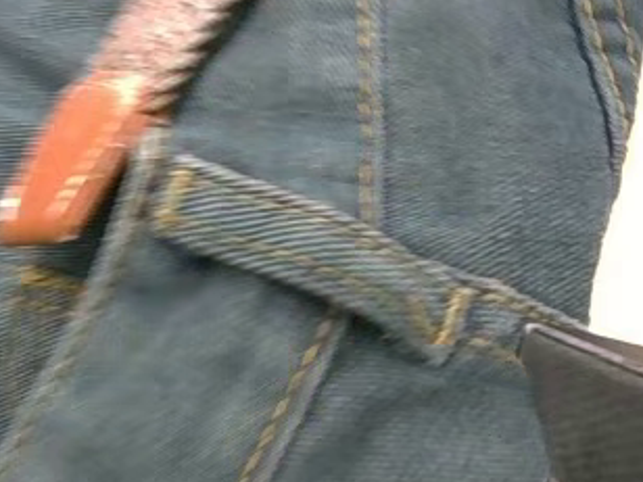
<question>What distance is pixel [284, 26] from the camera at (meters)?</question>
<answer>Approx. 0.194 m.</answer>
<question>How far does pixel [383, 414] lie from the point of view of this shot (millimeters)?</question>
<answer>Approx. 159 mm.</answer>
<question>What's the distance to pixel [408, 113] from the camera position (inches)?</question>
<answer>Approx. 7.3 in.</answer>
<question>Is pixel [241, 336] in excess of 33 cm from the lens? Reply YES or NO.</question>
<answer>NO.</answer>
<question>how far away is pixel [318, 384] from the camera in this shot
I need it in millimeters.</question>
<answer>Approx. 155 mm.</answer>
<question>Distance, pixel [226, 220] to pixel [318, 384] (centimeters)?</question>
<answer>Approx. 3.6 cm.</answer>
